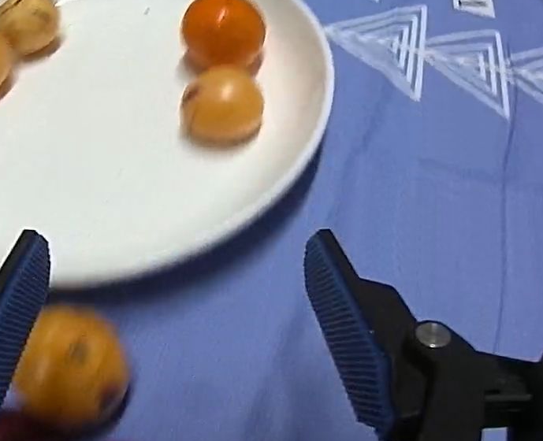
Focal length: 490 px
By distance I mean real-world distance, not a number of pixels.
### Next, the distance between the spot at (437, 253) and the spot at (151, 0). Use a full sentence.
The distance of the spot at (437, 253) from the spot at (151, 0) is about 9.8in.

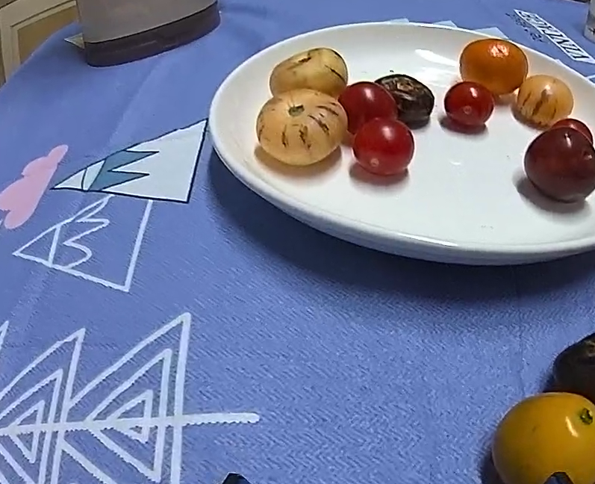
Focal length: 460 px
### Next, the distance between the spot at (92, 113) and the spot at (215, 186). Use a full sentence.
The distance of the spot at (92, 113) from the spot at (215, 186) is about 7.2in.

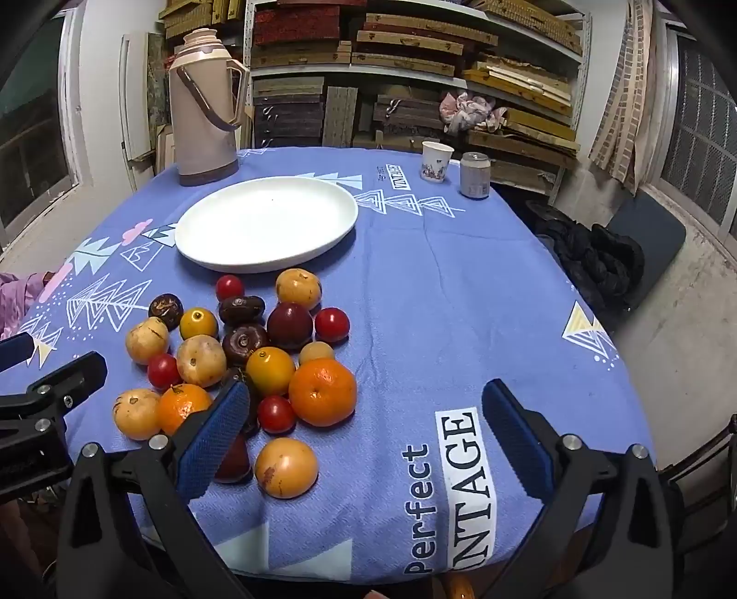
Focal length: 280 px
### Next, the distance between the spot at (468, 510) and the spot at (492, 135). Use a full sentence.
The distance of the spot at (468, 510) from the spot at (492, 135) is about 61.5in.

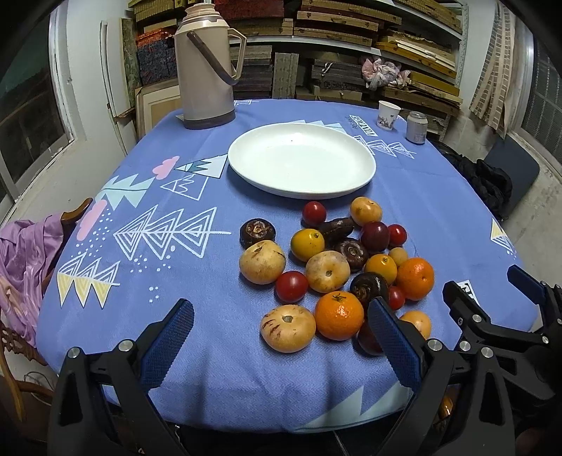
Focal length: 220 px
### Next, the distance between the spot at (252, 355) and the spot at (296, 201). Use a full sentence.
The distance of the spot at (252, 355) from the spot at (296, 201) is about 8.5in.

